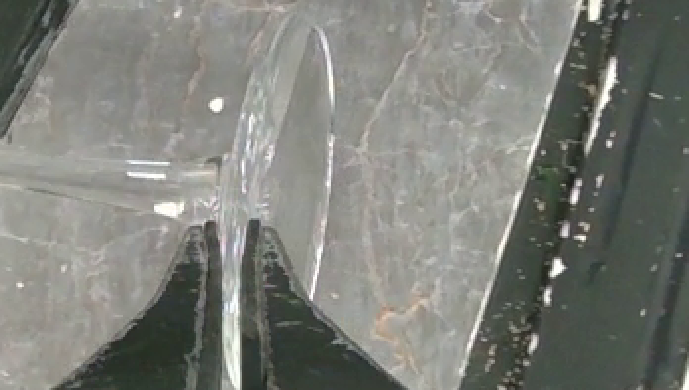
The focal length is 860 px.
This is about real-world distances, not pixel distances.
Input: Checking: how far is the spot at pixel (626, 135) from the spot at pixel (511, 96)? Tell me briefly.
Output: Around 0.051 m, point to point.
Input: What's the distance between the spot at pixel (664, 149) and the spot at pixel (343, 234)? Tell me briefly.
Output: Approximately 0.141 m.
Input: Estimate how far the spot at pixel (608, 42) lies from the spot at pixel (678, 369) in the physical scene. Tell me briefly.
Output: Roughly 0.140 m.
